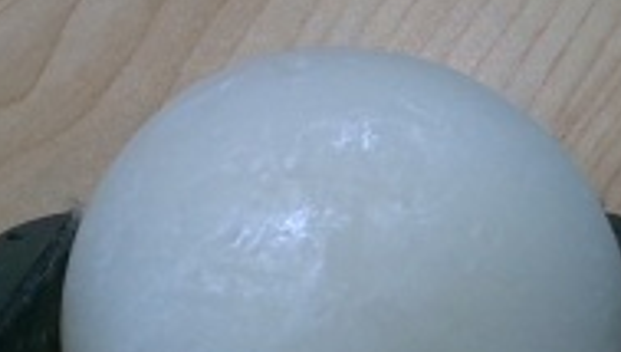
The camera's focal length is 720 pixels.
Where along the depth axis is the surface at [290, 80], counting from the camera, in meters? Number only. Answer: 0.076
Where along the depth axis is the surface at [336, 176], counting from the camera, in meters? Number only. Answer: 0.069
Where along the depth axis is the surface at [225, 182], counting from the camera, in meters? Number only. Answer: 0.070
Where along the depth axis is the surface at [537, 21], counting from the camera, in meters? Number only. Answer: 0.132
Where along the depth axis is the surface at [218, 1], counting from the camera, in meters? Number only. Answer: 0.130
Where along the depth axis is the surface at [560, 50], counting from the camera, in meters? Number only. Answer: 0.130
